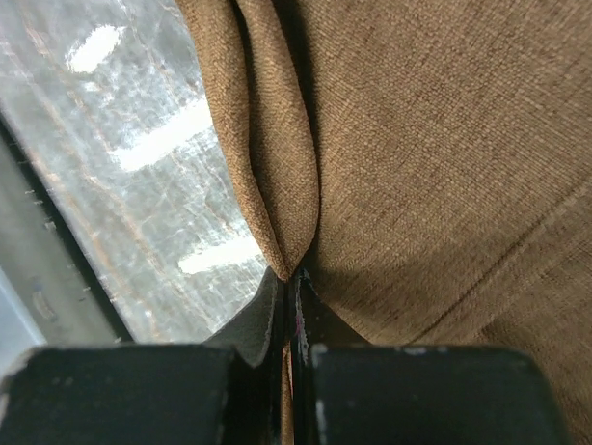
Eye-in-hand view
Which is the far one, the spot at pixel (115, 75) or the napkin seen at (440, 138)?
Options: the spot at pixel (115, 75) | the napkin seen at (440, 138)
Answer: the spot at pixel (115, 75)
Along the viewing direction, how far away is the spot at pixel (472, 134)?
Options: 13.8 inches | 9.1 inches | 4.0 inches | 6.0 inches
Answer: 4.0 inches
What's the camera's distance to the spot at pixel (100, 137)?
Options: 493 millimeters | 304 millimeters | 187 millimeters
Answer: 187 millimeters
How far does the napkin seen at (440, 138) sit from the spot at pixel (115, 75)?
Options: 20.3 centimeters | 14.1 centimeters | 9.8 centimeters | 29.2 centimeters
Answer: 14.1 centimeters
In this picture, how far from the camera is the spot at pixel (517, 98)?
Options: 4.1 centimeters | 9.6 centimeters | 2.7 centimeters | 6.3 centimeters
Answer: 9.6 centimeters
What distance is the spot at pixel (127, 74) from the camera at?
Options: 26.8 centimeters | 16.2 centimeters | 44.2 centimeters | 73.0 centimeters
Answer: 16.2 centimeters
